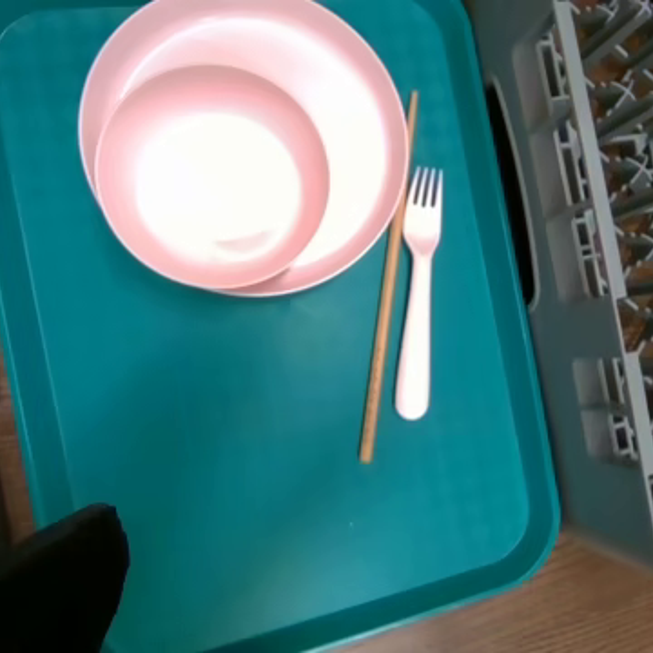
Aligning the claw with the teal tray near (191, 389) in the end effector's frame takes 5 in to the left and 4 in down.
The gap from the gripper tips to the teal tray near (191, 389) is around 11 in.
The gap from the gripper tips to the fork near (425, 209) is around 12 in.
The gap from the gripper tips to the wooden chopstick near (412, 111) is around 13 in.
